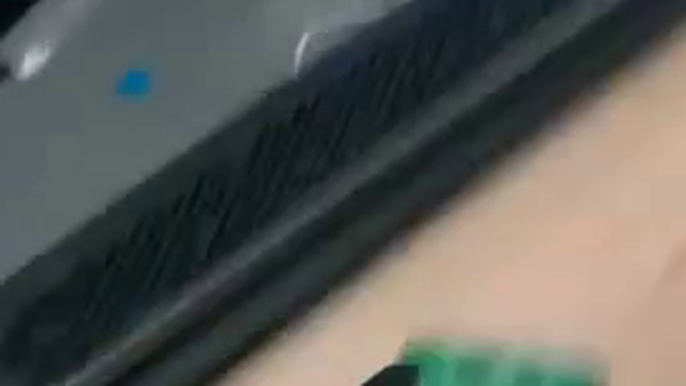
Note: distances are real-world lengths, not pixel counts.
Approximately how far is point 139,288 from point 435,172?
359 millimetres

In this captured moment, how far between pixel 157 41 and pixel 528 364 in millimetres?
1266

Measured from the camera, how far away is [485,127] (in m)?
0.259

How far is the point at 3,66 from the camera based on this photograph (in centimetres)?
139.9

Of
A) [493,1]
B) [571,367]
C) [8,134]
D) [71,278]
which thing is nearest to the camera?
[571,367]

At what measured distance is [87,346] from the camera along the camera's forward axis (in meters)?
0.552

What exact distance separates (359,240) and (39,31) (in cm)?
129.0

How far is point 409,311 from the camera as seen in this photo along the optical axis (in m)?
0.250

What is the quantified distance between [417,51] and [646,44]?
36.7 cm

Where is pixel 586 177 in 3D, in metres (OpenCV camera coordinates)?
(0.081, -0.005, 0.264)

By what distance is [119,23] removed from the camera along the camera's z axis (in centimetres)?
143.2

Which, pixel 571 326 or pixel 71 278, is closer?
pixel 571 326

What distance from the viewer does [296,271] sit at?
24.2 centimetres

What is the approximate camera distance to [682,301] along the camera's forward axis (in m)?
0.240

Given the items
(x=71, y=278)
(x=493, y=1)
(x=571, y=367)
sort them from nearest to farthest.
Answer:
1. (x=571, y=367)
2. (x=71, y=278)
3. (x=493, y=1)

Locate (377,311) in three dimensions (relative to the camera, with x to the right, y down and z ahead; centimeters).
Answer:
(1.1, 3.6, 25.1)

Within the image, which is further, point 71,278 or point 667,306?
point 71,278

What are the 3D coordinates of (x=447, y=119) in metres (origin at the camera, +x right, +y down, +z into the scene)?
(0.033, -0.023, 0.258)

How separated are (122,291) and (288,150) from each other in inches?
5.81

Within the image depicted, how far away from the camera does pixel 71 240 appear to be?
1.936 feet

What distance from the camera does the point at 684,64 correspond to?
0.280 meters

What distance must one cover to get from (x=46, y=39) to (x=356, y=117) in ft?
3.138

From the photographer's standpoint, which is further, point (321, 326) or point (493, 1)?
point (493, 1)
